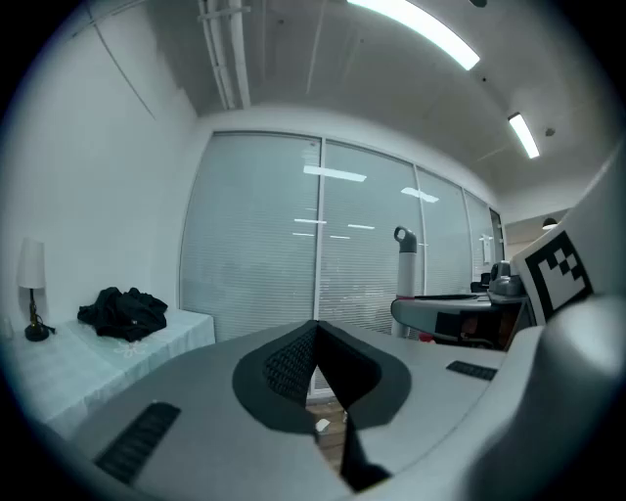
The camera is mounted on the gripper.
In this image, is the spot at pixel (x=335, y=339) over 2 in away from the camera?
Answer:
yes
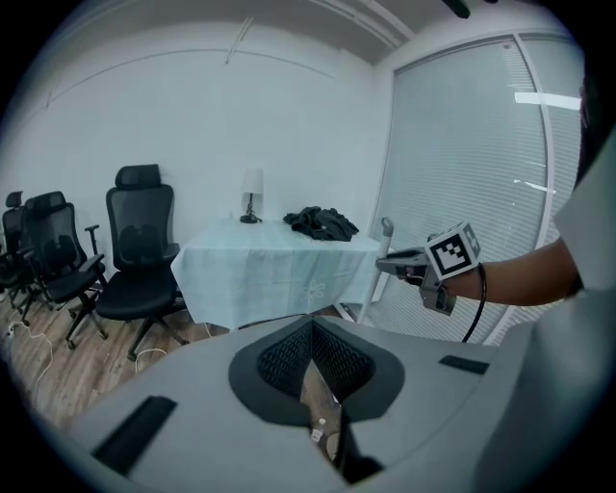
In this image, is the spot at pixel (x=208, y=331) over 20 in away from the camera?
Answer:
yes
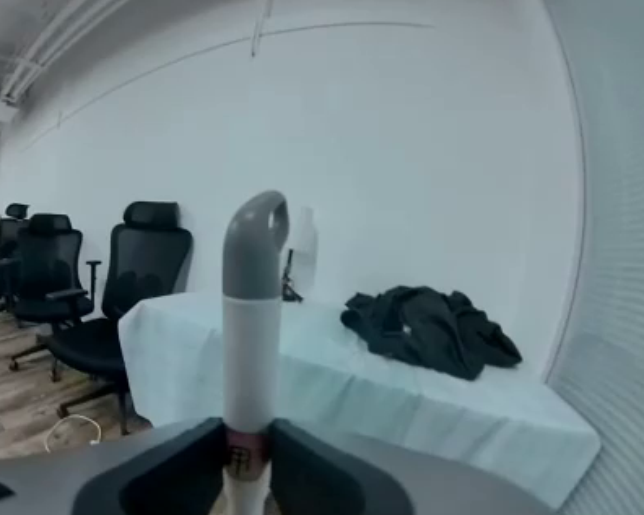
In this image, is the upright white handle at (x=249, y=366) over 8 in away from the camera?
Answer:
no
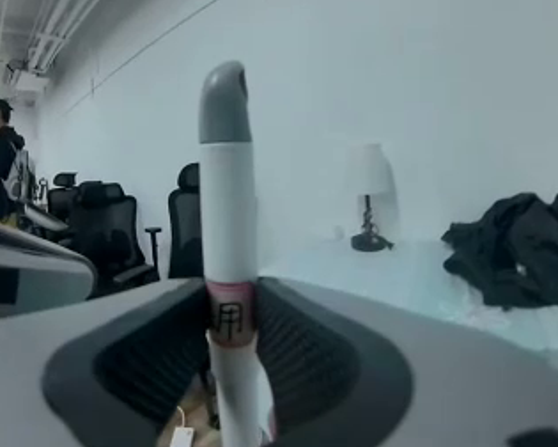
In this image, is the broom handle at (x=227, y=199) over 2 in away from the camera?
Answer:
yes
